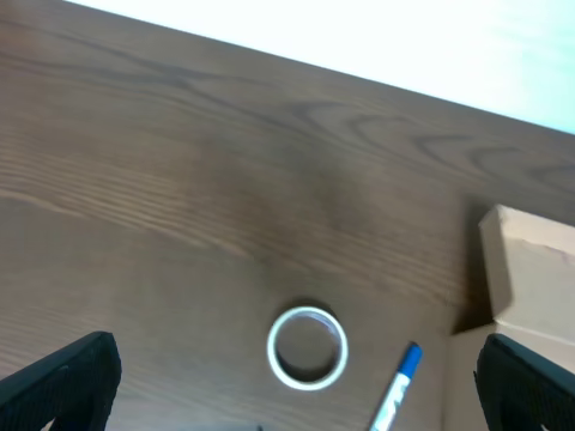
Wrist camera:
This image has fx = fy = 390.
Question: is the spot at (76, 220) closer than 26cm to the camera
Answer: no

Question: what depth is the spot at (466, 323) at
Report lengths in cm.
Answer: 49.9cm

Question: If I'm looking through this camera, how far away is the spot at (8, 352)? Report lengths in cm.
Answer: 42.5cm

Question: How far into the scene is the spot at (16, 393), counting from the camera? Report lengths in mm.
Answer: 64mm

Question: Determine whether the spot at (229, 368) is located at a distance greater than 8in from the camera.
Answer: yes

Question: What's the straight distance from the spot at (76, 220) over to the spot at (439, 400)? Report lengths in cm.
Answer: 49.7cm

